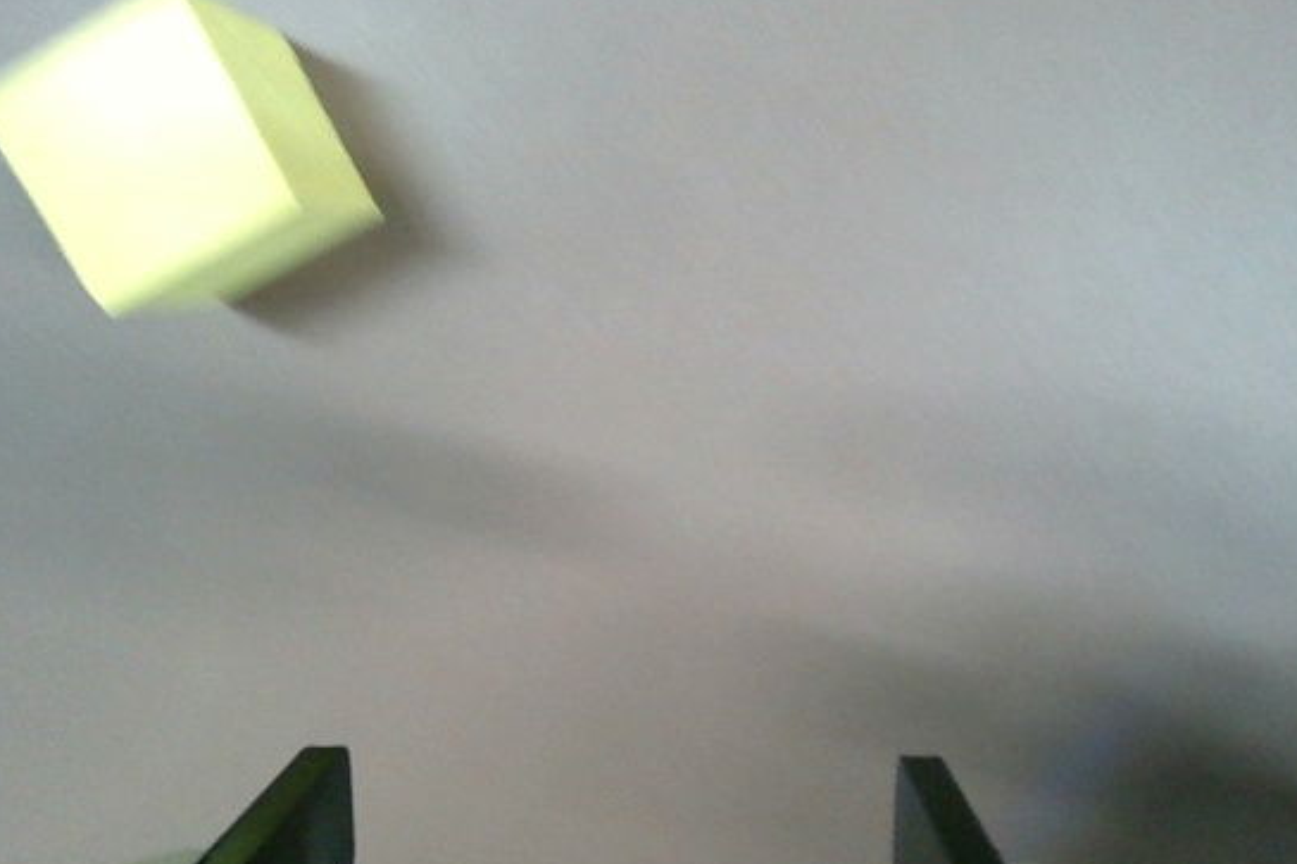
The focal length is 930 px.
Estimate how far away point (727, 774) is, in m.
0.330
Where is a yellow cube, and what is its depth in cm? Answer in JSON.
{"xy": [170, 144], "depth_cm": 23.4}
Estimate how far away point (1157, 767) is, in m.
0.322
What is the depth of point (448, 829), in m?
0.341
